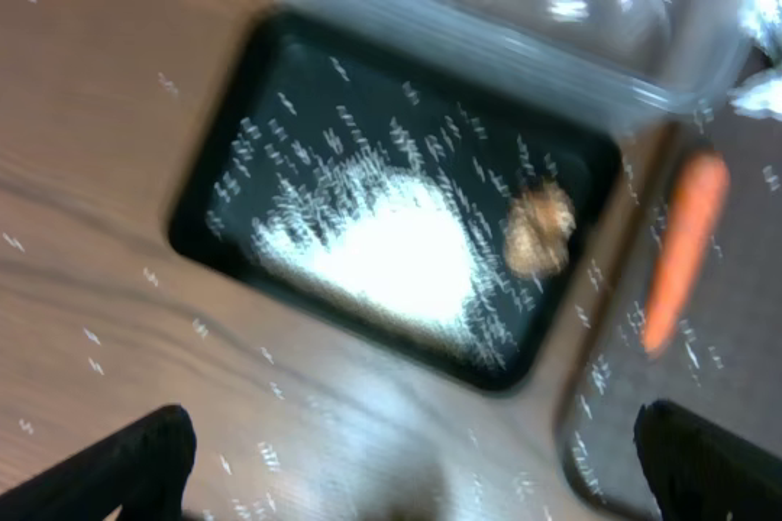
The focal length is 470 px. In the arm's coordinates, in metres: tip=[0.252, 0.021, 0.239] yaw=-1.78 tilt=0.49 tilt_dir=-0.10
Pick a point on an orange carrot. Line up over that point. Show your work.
Orange carrot: at (700, 193)
Spot straight below the gripper: (433, 317)
Error right in the image ≈ 0.175 m
Error up in the image ≈ 0.086 m
Image right, in the arm's axes = (cos(yaw), sin(yaw)) = (cos(-1.78), sin(-1.78)) = (-0.208, -0.978)
Image up, in the arm's axes = (-sin(yaw), cos(yaw)) = (0.978, -0.208)
Move = error right · image right + error up · image up = 0.175 · (-0.208, -0.978) + 0.086 · (0.978, -0.208) = (0.048, -0.189) m
Target = tip + move = (0.252, 0.021) + (0.048, -0.189) = (0.300, -0.168) m
Distance to move = √(0.048² + (-0.189)²) = 0.195 m
Lined up before the move (within 0.02 m)? 0.195 ≥ 0.02, so no
